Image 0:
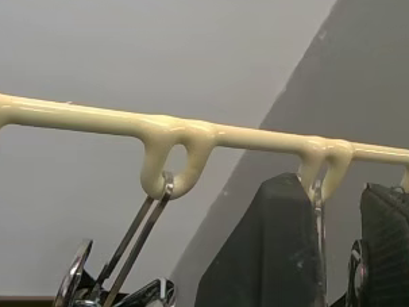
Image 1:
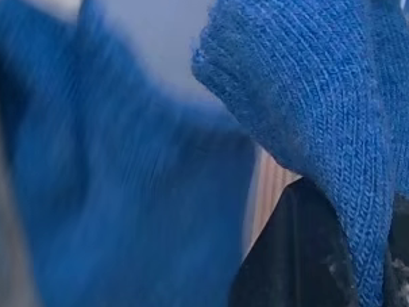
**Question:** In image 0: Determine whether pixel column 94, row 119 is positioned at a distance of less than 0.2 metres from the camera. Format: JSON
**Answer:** {"estimate": true}

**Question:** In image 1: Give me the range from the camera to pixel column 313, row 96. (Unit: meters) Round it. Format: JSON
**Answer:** {"estimate_m": 0.08}

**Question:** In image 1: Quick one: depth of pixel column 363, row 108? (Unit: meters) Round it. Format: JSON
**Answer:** {"estimate_m": 0.08}

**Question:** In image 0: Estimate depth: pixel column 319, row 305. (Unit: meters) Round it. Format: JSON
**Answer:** {"estimate_m": 0.06}

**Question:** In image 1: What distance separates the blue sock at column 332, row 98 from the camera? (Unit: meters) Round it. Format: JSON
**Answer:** {"estimate_m": 0.08}

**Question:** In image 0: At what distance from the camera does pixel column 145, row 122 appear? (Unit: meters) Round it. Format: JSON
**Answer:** {"estimate_m": 0.12}

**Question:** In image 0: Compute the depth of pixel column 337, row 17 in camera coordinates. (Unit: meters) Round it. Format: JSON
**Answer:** {"estimate_m": 0.93}

